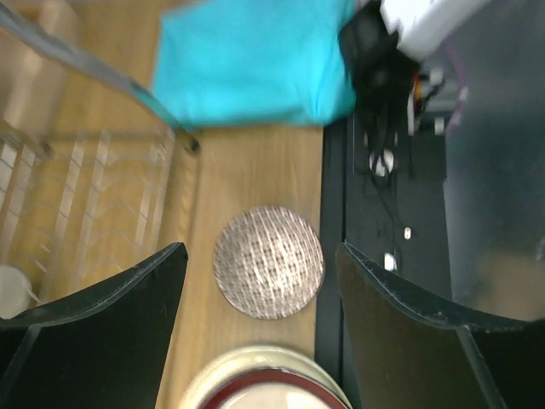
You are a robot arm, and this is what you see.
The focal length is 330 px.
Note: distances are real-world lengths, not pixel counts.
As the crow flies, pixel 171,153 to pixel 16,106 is 26.0 cm.
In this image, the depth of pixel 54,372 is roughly 6.1 cm.
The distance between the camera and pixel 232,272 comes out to 37.7 cm.
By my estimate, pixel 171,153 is 49.3 cm from the camera.
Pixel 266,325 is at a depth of 40.8 cm.
